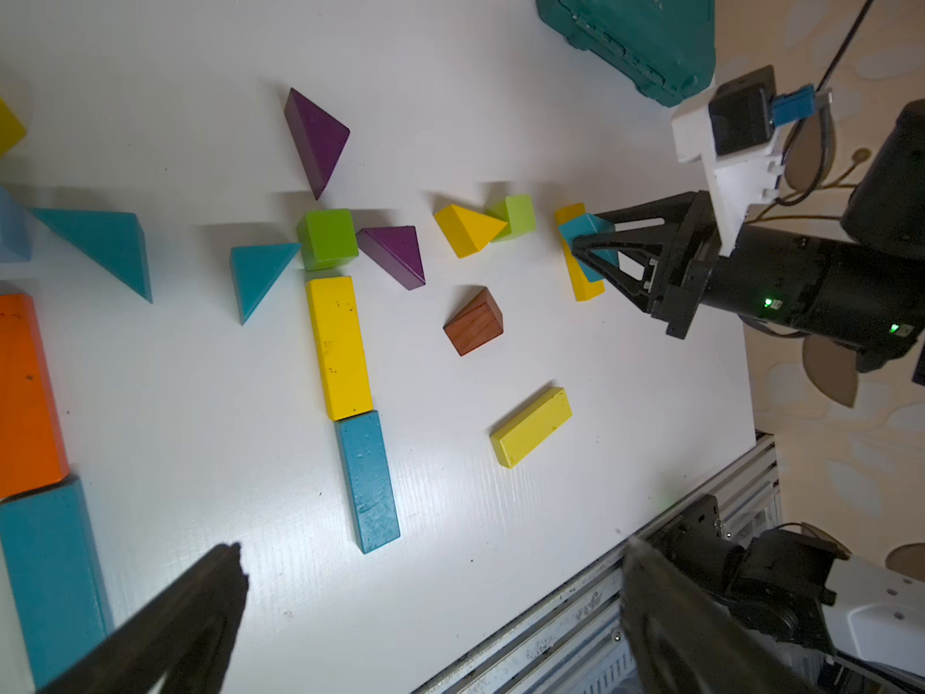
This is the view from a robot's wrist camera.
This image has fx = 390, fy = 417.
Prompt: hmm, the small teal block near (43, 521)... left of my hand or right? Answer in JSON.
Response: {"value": "left"}

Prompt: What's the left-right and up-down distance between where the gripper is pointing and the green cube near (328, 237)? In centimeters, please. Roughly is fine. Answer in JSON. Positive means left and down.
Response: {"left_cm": 7, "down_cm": -3}

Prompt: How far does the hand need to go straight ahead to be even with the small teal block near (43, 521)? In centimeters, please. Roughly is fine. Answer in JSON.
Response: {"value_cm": 7}

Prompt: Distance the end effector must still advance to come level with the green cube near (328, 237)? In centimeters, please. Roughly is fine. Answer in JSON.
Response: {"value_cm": 19}

